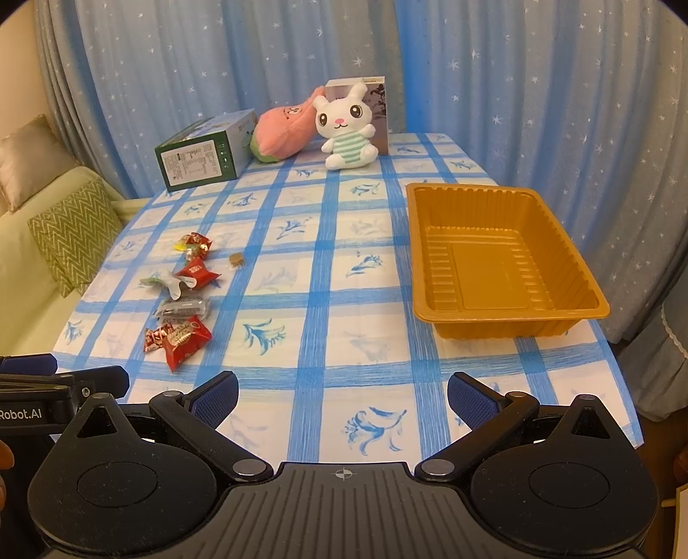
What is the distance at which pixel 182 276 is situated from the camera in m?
0.42

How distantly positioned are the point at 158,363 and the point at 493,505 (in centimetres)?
39.5

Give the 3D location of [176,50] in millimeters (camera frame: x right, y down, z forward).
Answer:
(-577, -857, 760)

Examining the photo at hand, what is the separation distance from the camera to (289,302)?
399 mm

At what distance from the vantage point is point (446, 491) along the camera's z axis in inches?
1.96

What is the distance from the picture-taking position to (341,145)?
62.5 centimetres

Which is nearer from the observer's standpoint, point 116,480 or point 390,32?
point 116,480

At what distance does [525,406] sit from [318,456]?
0.22m

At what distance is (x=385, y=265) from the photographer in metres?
0.43

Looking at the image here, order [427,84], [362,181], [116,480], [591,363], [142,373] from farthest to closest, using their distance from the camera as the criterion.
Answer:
[427,84] > [362,181] > [142,373] > [591,363] > [116,480]

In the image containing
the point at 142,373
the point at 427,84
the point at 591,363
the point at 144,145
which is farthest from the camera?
the point at 144,145

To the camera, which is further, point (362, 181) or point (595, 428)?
point (362, 181)

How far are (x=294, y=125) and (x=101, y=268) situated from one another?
0.53 m

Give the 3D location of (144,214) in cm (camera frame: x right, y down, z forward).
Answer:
(-46.6, -19.6, 64.1)

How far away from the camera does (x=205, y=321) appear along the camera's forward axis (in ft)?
1.28

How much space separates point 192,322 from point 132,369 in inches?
4.34

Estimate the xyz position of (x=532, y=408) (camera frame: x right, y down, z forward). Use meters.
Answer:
(0.053, 0.031, 0.075)

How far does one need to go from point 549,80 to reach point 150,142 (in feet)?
4.81

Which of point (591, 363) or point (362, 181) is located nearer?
point (591, 363)

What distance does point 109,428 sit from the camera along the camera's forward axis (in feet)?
0.22

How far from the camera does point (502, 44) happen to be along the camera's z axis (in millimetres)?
575

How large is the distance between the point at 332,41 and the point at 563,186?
0.83 metres

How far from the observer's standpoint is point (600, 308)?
253mm
